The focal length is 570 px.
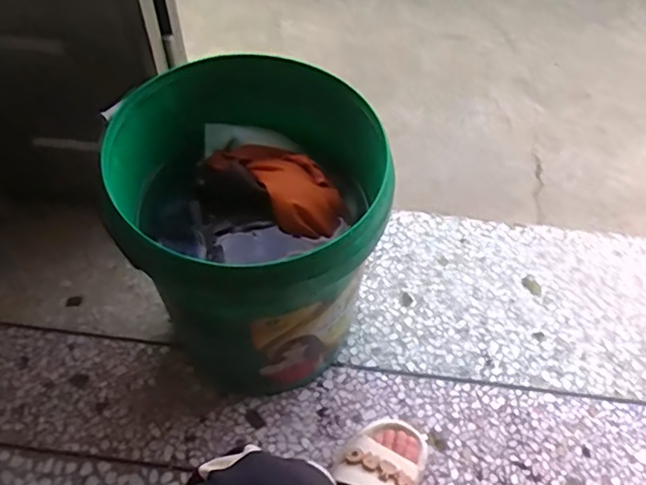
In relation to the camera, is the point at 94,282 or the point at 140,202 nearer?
the point at 140,202

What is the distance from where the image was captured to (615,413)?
833 mm

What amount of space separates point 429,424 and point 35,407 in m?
0.586

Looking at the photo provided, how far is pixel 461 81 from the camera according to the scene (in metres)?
1.328

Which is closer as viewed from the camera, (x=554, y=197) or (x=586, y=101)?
(x=554, y=197)

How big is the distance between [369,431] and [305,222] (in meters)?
0.313

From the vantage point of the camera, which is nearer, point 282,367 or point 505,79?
point 282,367

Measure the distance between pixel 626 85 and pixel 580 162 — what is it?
1.072 ft

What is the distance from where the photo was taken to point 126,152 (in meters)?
0.687

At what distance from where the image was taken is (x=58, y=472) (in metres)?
0.780

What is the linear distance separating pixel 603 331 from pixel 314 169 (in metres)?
0.556

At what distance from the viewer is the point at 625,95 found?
1.330 meters

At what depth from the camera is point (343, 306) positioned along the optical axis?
70.0 centimetres

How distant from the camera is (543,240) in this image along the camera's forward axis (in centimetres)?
101.7

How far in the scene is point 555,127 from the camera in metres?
1.246

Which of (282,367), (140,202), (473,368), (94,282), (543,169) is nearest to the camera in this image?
(140,202)

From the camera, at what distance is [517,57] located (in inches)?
55.15

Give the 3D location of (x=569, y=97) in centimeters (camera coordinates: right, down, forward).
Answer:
(57.8, -34.0, 133.2)

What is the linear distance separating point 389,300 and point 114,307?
1.523 feet

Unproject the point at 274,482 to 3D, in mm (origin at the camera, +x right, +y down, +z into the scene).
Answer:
(-30, 151, 356)

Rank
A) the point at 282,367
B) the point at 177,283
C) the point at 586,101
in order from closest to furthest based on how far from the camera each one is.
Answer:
the point at 177,283 → the point at 282,367 → the point at 586,101

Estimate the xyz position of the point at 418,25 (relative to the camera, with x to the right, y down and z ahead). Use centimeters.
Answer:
(25.6, -58.4, 152.7)

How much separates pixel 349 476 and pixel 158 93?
1.800ft
